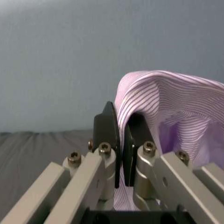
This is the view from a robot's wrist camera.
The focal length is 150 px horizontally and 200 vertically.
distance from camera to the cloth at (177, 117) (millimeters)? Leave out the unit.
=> 147
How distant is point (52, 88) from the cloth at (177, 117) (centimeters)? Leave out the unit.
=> 49.0
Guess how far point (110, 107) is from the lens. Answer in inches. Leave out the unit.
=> 5.2
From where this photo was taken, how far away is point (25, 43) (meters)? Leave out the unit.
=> 0.447
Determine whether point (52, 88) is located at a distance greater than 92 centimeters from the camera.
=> No
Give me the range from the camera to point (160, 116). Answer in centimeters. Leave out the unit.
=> 13.9
